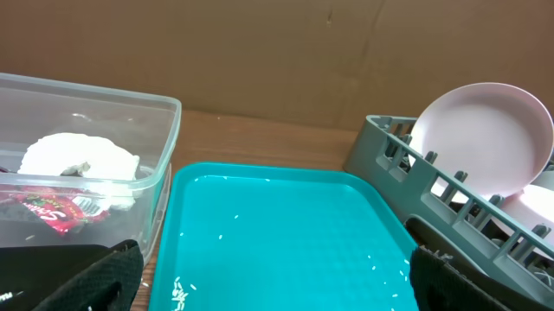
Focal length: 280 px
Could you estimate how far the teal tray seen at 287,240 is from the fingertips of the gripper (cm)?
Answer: About 24.3cm.
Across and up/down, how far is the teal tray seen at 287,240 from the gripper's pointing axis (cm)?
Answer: 1.2cm right, then 16.1cm down.
